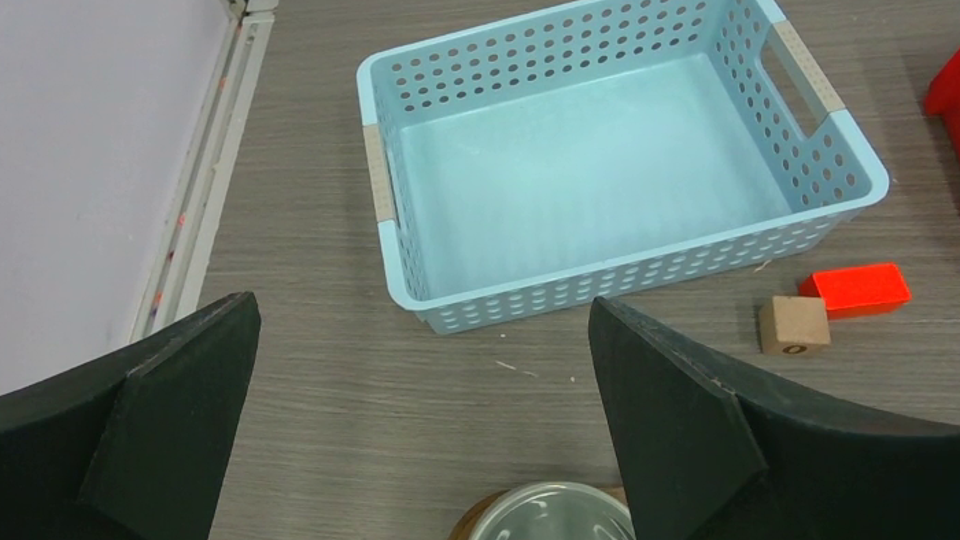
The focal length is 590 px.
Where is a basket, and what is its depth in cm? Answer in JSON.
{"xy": [619, 167], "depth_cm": 45.8}
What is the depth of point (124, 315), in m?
0.51
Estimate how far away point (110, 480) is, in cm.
8.2
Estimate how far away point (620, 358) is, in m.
0.12
